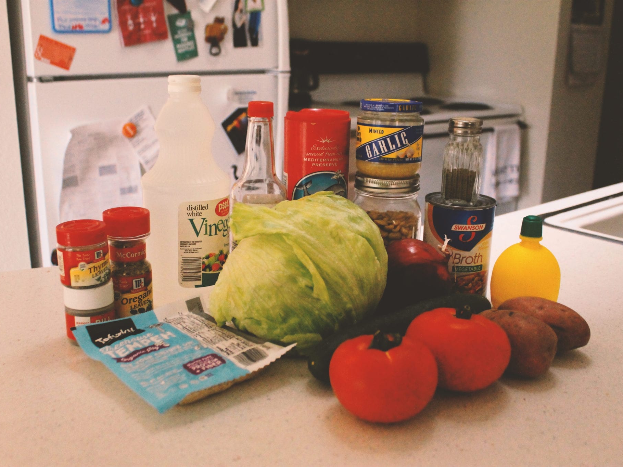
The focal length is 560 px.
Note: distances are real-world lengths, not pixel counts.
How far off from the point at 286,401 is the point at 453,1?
2.98m

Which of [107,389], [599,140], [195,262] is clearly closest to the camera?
[107,389]

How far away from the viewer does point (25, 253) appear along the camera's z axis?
5.96ft

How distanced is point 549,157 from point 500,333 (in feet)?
8.47

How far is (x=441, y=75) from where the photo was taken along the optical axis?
3.25 m

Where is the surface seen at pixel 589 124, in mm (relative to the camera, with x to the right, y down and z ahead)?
(1539, -603, 3090)

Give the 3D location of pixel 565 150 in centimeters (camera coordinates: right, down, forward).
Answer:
(137, -45, 301)

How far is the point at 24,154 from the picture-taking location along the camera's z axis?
1.80m

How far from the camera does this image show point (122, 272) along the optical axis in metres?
0.71

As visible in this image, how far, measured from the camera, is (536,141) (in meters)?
2.87

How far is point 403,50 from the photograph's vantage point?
313 cm

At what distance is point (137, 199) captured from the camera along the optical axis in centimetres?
189

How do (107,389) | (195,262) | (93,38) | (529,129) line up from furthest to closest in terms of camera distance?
(529,129), (93,38), (195,262), (107,389)

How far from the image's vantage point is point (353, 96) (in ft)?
9.73

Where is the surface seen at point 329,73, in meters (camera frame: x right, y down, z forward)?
(0.09, -0.82, 2.85)

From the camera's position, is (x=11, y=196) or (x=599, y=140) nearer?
(x=11, y=196)

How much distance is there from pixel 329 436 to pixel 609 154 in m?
3.51

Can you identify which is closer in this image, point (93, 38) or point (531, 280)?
point (531, 280)

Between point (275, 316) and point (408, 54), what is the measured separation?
2.80m

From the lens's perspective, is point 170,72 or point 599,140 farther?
point 599,140

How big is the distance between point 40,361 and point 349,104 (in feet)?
7.62

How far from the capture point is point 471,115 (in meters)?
2.65

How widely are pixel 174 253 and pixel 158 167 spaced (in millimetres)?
126
